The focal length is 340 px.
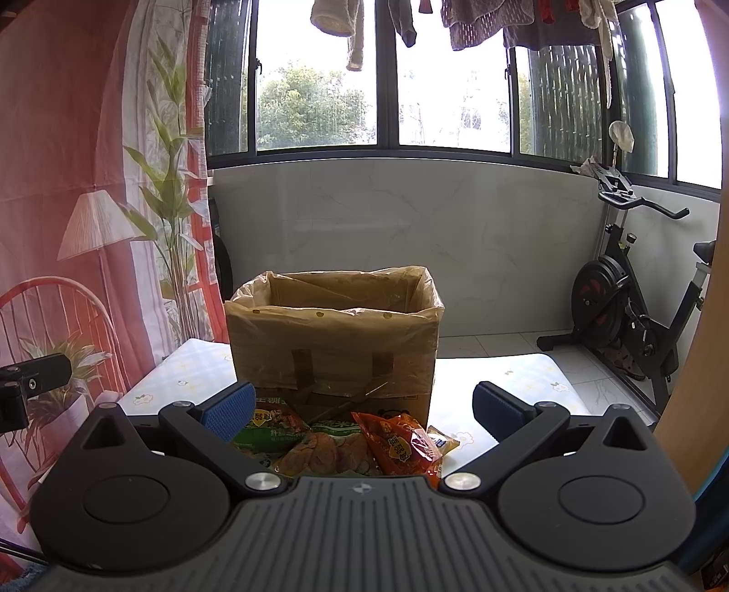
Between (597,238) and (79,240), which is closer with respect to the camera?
(79,240)

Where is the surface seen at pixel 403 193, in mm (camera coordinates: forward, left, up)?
(1646, -205, 541)

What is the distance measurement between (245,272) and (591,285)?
74.03 inches

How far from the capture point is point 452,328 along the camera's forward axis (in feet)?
6.329

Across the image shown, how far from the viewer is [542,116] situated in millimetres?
1663

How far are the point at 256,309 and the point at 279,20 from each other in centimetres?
187.0

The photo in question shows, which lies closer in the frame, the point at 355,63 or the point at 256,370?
the point at 256,370

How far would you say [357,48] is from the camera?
45.43 inches

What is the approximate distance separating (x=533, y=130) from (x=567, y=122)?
0.316m

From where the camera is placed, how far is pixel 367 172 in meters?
1.609

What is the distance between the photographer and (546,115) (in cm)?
166.1

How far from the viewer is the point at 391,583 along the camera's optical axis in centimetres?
3.4

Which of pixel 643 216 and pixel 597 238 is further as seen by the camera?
pixel 597 238

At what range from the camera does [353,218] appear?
5.535ft

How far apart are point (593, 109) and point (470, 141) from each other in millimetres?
1047

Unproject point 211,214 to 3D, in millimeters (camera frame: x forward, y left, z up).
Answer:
(1527, 746, 426)

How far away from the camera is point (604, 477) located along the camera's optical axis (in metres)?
0.048

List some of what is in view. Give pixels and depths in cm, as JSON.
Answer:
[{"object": "green packet", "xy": [269, 428], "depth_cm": 39.6}, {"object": "yellow chip bag", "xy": [323, 455], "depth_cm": 37.1}, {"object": "table", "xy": [515, 382], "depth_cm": 64.1}, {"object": "open cardboard box", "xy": [332, 345], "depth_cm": 45.0}, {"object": "orange-red packet", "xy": [401, 444], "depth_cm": 35.9}, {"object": "exercise bike", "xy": [633, 313], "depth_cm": 105.4}]
